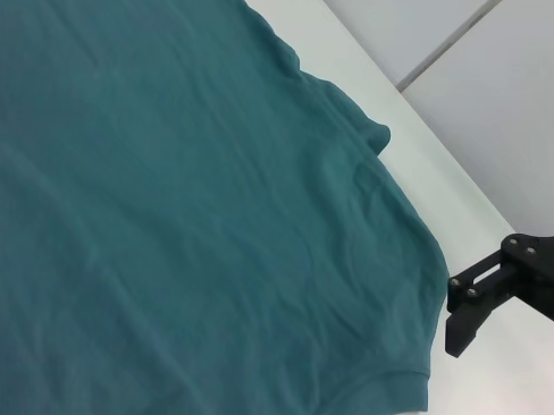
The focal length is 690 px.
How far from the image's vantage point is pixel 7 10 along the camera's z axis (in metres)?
0.382

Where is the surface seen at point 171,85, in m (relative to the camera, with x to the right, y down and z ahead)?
(-0.069, -0.080, 0.456)

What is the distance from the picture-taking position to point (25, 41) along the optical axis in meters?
0.376

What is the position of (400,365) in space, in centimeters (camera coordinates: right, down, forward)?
(7.6, 9.8, 42.9)

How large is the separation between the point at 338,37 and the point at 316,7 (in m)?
0.050

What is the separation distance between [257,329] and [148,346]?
0.073 m

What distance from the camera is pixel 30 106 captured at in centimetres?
34.4

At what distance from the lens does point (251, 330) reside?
353mm

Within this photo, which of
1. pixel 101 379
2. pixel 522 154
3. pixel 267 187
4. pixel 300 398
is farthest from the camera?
pixel 522 154

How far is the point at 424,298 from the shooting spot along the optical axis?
1.682 feet

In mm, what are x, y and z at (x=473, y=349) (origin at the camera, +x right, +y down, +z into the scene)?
(149, 108, 525)

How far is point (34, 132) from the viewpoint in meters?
0.335

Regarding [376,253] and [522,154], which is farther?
[522,154]

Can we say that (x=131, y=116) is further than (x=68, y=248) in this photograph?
Yes

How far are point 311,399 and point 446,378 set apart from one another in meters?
0.153

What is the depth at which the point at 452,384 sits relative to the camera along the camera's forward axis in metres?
0.468

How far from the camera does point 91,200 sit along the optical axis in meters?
0.331

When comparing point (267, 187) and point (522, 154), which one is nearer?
point (267, 187)

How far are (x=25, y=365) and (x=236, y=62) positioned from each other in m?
0.350

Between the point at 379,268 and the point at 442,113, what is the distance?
1.369 ft

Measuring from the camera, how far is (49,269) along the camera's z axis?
0.945 feet

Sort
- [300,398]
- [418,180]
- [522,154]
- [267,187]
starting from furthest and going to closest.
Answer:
[522,154]
[418,180]
[267,187]
[300,398]

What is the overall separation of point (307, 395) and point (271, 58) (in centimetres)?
33.9
